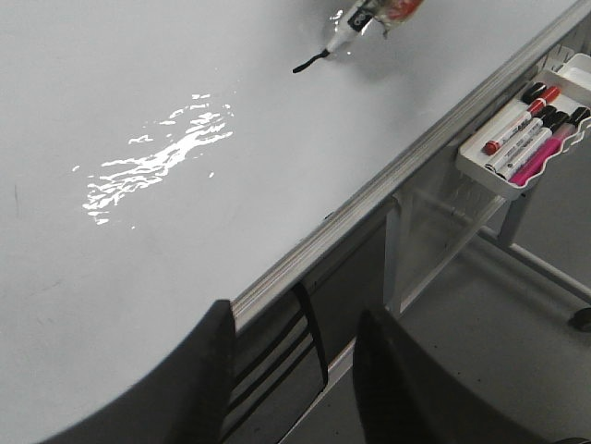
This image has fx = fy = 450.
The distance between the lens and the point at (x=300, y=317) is 448 mm.
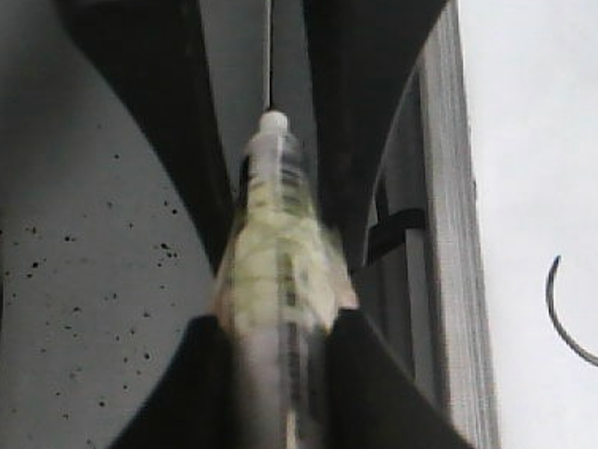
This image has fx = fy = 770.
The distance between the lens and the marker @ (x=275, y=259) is 123 mm.
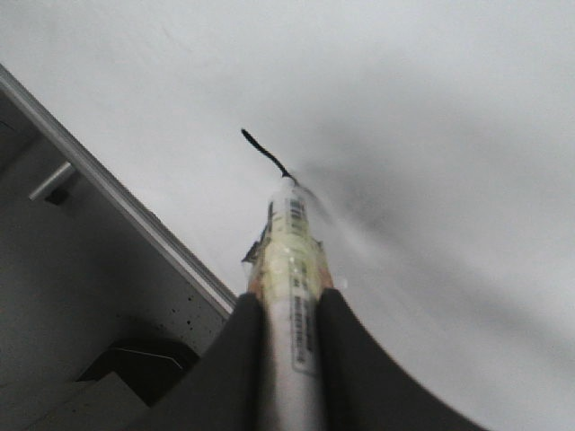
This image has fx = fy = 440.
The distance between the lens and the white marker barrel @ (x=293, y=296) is 111 mm.
